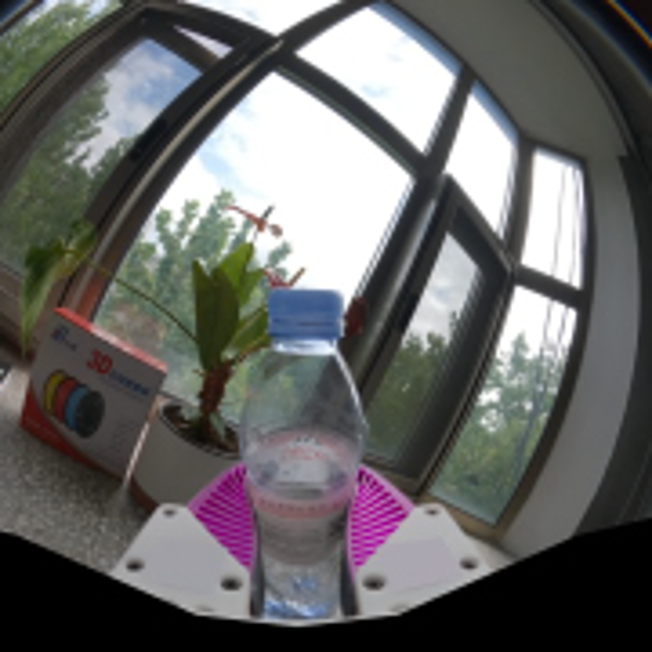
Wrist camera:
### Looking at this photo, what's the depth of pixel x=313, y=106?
85.3 centimetres

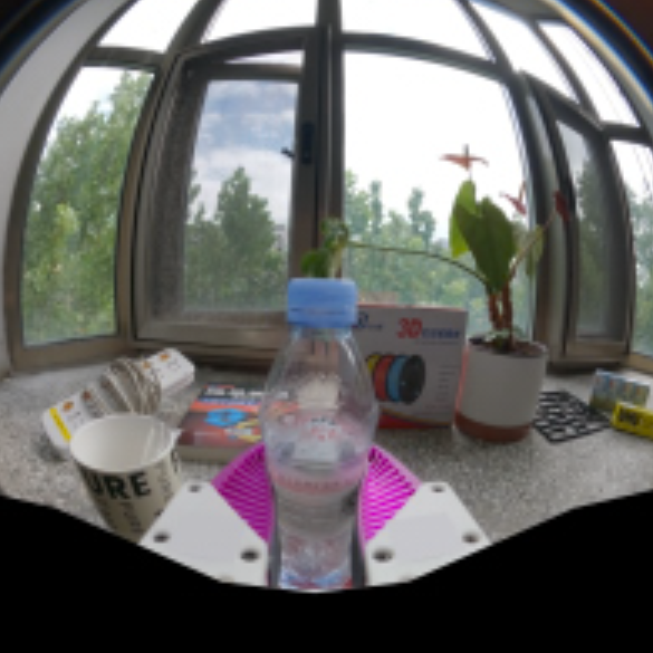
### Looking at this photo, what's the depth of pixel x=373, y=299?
80.1 centimetres

